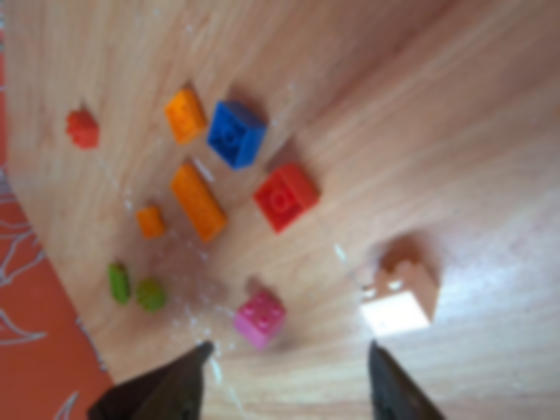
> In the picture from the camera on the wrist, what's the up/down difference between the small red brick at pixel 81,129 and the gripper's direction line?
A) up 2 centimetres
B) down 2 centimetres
A
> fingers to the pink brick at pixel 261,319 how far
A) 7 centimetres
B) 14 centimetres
B
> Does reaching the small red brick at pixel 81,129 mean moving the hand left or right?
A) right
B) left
B
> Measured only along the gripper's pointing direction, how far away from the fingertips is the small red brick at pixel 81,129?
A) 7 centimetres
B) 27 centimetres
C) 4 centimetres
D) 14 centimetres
B
